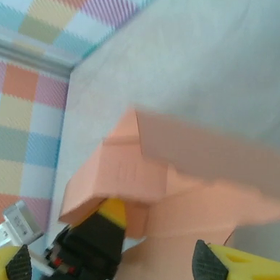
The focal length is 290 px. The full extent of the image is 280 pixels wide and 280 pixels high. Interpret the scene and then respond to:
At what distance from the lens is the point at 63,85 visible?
83.7 cm

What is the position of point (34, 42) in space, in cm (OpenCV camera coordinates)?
(-27.2, -25.2, 71.6)

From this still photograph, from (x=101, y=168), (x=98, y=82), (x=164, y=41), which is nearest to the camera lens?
(x=101, y=168)

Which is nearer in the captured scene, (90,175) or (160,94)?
(90,175)

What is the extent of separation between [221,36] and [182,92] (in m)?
0.080

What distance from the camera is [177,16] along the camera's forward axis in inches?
17.33

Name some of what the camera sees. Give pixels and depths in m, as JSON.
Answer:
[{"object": "box", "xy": [212, 159], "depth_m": 0.152}]

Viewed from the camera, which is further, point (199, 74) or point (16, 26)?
point (16, 26)

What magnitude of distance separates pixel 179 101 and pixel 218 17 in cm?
11.1

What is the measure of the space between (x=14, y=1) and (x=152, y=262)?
57.1cm

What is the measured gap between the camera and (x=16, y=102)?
2.442ft

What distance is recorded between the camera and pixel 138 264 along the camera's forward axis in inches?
11.67

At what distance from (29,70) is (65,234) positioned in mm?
618

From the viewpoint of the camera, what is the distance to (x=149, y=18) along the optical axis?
50.6 centimetres

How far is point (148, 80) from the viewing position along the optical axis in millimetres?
467

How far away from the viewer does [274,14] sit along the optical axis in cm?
30.8

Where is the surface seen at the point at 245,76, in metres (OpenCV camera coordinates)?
(0.111, -0.067, 0.320)

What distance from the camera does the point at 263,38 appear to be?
0.313 metres
